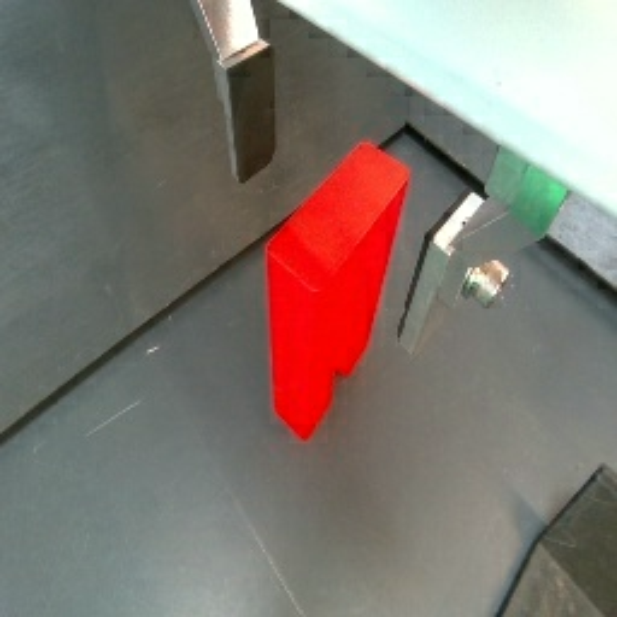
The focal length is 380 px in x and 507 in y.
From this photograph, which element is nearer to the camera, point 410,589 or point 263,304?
point 410,589

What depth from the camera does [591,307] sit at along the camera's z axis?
0.838 ft

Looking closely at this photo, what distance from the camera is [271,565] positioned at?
180 millimetres

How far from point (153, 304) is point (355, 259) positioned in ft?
0.464

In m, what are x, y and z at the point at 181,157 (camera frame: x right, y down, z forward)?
(-0.073, -0.070, 0.230)

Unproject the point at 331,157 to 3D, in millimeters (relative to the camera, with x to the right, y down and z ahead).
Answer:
(23, -88, 290)

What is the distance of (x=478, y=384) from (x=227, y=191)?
0.182 m

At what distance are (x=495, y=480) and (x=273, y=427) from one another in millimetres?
122

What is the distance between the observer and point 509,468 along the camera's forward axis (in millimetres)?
204

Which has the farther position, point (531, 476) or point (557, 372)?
point (557, 372)

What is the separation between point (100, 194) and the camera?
0.209 meters

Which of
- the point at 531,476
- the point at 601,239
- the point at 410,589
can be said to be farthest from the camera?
the point at 601,239

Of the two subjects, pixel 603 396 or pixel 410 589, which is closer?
pixel 410 589

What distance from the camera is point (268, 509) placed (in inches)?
7.52

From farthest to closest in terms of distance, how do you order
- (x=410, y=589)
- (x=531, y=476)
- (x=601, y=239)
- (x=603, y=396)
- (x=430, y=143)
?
(x=430, y=143) → (x=601, y=239) → (x=603, y=396) → (x=531, y=476) → (x=410, y=589)

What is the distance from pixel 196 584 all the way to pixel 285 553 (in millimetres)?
43

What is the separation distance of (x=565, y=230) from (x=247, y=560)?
0.878 feet

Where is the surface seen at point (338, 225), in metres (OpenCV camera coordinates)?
(0.014, -0.024, 0.139)

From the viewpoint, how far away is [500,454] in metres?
0.208

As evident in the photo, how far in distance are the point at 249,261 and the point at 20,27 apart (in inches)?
5.93

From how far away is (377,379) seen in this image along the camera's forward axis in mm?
226

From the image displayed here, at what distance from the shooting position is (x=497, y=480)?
7.92 inches

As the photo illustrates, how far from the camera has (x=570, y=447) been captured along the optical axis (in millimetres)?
211
